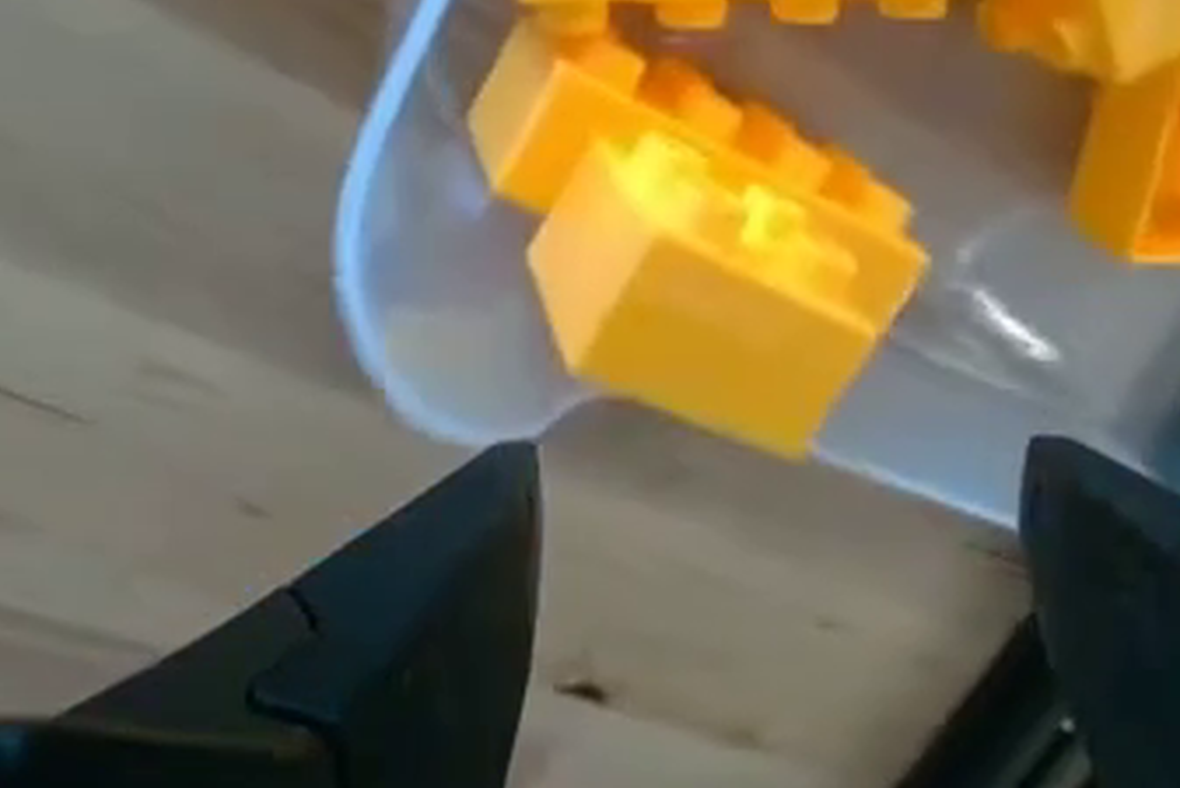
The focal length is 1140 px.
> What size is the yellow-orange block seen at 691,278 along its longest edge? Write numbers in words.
five centimetres
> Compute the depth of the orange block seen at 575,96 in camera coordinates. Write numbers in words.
fourteen centimetres
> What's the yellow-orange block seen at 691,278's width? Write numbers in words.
three centimetres
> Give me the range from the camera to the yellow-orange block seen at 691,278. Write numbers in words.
fourteen centimetres
